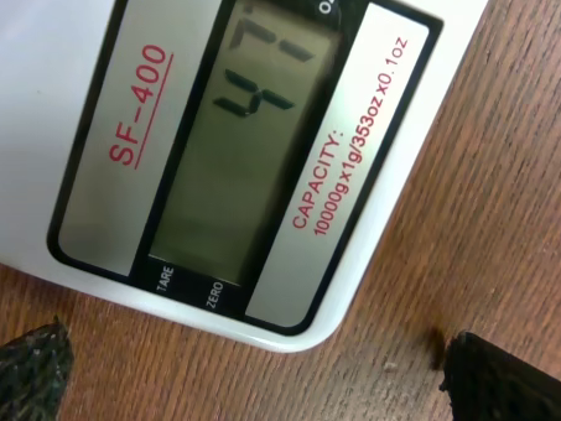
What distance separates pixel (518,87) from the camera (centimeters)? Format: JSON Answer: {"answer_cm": 9.0}
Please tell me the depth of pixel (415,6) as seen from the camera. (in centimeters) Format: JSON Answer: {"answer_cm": 7.3}
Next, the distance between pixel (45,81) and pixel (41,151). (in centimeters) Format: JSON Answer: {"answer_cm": 1.3}
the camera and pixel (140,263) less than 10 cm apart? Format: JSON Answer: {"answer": true}
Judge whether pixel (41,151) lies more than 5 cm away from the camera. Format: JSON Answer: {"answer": true}
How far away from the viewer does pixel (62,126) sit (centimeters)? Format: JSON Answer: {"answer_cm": 7.1}
